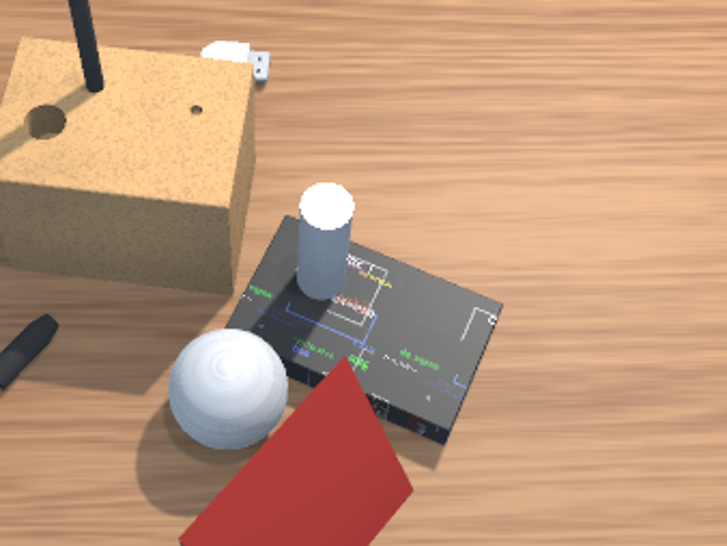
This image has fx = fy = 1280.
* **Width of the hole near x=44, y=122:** 1.5 cm
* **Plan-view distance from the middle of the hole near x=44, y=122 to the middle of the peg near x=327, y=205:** 10.6 cm
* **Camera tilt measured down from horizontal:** 63°
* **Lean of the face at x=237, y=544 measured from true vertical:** 29°
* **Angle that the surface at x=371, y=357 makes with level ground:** 0°
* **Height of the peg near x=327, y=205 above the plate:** 5.6 cm
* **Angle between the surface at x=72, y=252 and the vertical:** 0°
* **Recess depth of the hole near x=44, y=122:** 1.9 cm
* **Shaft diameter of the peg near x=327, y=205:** 1.8 cm
